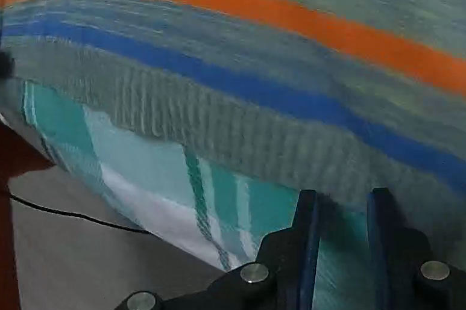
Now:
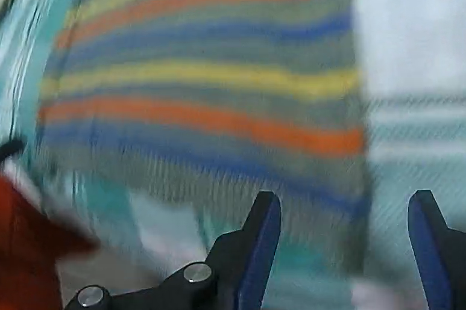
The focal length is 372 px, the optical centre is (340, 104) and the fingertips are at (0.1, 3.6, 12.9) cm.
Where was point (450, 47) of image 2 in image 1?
out of view
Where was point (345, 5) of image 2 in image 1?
out of view
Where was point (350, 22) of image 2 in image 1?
out of view
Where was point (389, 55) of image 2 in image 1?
out of view
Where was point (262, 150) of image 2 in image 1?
[338, 69]
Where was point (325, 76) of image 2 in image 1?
out of view
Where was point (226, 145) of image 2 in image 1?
[269, 55]
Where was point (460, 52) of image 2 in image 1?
out of view
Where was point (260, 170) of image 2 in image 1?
[328, 104]
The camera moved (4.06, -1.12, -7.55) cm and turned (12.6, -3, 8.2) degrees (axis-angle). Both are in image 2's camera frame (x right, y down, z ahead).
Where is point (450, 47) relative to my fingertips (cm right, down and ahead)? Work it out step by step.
Match in image 1: out of view, so can't triangulate
Depth ≈ 14.3 cm
Right of the camera ≈ 4.4 cm
Down from the camera ≈ -2.3 cm
Offset = (right, down, depth) - fingertips = (4.4, -2.3, 14.3) - (0.1, 3.6, 12.9) = (4.3, -5.9, 1.4) cm
If I closed now, would that point be between the fingertips? no
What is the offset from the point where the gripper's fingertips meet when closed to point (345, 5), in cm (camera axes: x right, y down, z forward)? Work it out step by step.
Match in image 1: out of view, so can't triangulate
Depth ≈ 17.0 cm
Right of the camera ≈ 0.2 cm
Down from the camera ≈ -4.7 cm
Offset = (right, down, depth) - fingertips = (0.2, -4.7, 17.0) - (0.1, 3.6, 12.9) = (0.1, -8.3, 4.1) cm
If I closed now, would that point be between the fingertips? no
